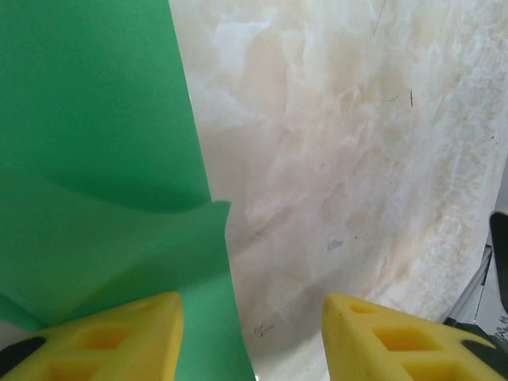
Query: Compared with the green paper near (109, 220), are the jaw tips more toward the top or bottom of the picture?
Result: Bottom.
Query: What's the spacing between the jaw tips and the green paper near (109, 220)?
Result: 5 cm.
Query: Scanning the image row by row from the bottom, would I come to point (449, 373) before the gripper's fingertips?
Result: Yes.
